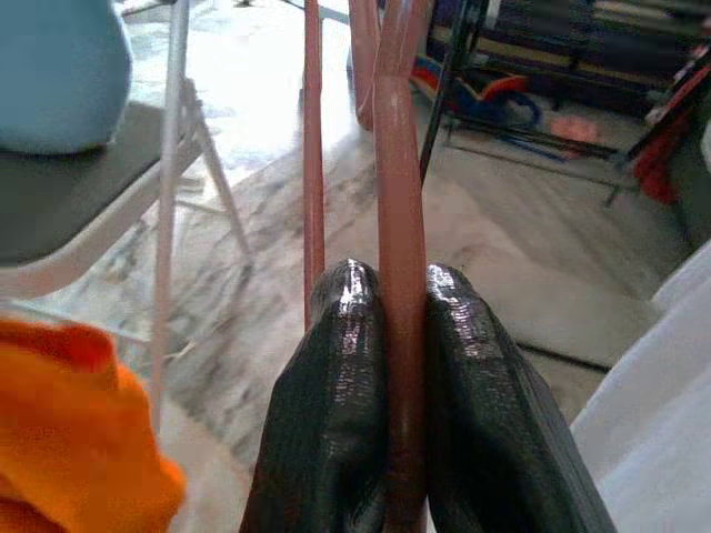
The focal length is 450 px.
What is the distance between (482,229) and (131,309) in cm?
78.3

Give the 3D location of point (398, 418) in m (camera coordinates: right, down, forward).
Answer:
(0.007, 0.025, 0.072)

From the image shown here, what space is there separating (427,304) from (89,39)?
55.1 cm

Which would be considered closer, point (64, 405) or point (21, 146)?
point (64, 405)

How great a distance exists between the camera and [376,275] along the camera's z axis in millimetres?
87

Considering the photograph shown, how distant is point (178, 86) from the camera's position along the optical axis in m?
0.529

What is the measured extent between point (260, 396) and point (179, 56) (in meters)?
0.533

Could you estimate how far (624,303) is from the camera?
37.65 inches

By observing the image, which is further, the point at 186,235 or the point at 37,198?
the point at 186,235

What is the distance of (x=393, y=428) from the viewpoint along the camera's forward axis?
71mm

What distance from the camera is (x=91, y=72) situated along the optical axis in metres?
0.490

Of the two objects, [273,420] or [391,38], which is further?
[391,38]

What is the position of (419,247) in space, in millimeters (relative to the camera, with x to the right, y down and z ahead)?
(12, -2, 83)

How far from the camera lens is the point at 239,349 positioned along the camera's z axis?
825 millimetres

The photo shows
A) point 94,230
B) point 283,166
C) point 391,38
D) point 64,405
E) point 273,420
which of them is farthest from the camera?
point 283,166

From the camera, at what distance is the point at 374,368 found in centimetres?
6.4

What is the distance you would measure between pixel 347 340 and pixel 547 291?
0.989 meters

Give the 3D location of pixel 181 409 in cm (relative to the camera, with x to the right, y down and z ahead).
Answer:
(-28.7, 24.6, 74.4)

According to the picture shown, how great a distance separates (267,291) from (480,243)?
0.500 m

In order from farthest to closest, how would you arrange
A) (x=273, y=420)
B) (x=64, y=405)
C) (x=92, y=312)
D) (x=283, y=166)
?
(x=283, y=166) > (x=92, y=312) > (x=64, y=405) > (x=273, y=420)

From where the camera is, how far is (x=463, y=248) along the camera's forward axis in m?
1.036

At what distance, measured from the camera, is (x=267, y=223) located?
103.5 centimetres

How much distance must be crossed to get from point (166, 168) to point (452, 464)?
1.868 feet
